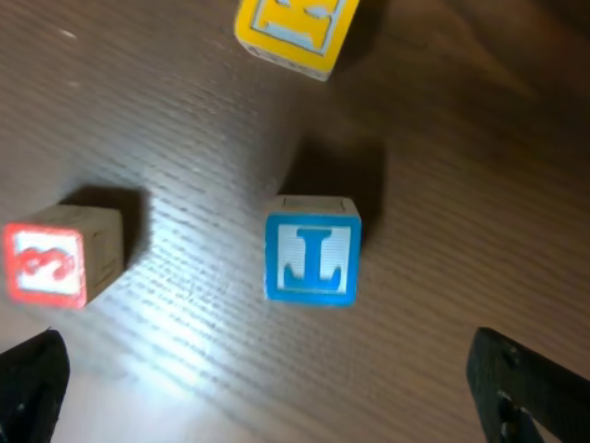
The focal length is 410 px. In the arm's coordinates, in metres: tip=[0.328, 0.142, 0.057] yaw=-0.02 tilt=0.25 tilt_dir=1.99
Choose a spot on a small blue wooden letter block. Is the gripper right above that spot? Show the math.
Small blue wooden letter block: pixel (313, 258)
Spot straight below the gripper: (272, 299)
Error right in the image ≈ 0.012 m
Error up in the image ≈ 0.015 m
Image right, in the arm's axes = (cos(yaw), sin(yaw)) = (cos(-0.02), sin(-0.02)) = (1.000, -0.020)
Image up, in the arm's axes = (-sin(yaw), cos(yaw)) = (0.020, 1.000)
Move = error right × image right + error up × image up = 0.012 × (1.000, -0.020) + 0.015 × (0.020, 1.000) = (0.012, 0.015) m
New position = tip + move = (0.328, 0.142) + (0.012, 0.015) = (0.340, 0.157) m
Distance to move = √(0.012² + 0.015²) = 0.019 m
Lined up (within 0.02 m)? 0.019 < 0.02, so yes
